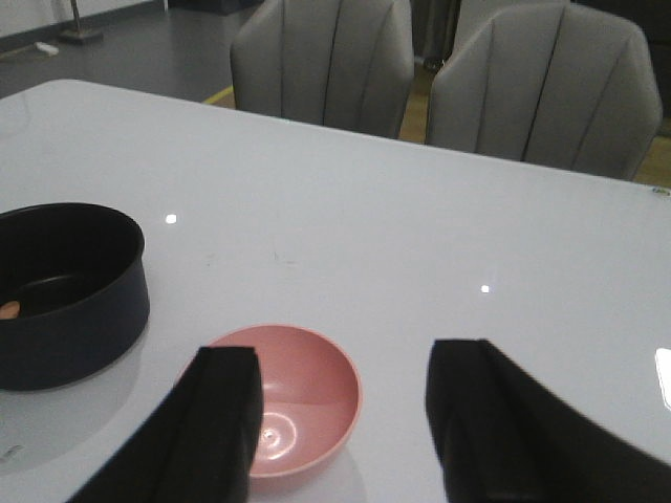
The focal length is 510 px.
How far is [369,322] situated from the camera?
51.6 cm

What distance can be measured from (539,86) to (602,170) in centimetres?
24.6

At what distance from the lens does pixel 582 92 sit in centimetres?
117.5

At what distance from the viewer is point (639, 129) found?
107.8cm

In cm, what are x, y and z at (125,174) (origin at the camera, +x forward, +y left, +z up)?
(74.5, 29.7, 9.3)

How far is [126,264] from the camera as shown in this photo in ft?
1.726

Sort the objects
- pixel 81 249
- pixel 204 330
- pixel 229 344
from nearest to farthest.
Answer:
pixel 229 344, pixel 204 330, pixel 81 249

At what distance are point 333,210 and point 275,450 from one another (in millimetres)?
370

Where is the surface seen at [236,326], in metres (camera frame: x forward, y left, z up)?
(0.502, 0.093, -0.084)

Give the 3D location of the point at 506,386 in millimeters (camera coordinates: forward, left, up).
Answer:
(93, -31, -26)

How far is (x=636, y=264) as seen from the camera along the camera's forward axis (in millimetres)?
627

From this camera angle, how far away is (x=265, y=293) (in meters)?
0.544

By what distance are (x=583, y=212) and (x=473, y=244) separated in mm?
197

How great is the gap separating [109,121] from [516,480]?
0.952m

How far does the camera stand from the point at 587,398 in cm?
45.3

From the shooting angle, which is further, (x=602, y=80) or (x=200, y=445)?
(x=602, y=80)

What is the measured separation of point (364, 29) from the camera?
52.11 inches

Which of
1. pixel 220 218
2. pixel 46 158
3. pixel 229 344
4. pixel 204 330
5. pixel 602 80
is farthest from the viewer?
pixel 602 80

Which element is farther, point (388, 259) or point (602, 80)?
point (602, 80)

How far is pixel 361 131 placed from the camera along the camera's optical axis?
4.547ft

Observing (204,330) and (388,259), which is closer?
(204,330)

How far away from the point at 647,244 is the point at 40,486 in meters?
0.695

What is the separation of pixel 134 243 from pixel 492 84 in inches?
39.67
